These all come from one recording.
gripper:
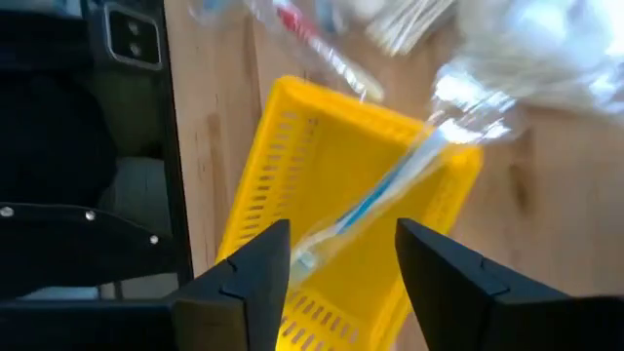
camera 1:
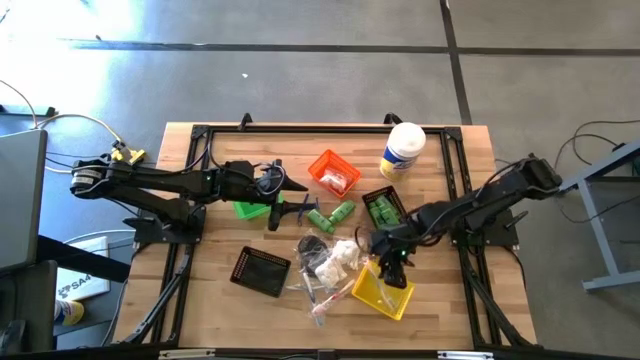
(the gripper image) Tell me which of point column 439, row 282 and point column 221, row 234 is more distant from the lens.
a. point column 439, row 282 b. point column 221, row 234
b. point column 221, row 234
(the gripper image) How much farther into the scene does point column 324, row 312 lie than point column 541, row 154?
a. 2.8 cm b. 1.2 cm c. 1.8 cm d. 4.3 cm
d. 4.3 cm
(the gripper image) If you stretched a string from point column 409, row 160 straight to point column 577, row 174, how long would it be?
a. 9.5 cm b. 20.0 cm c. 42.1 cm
a. 9.5 cm
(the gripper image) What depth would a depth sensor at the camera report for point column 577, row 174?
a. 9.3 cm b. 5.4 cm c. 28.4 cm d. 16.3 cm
d. 16.3 cm
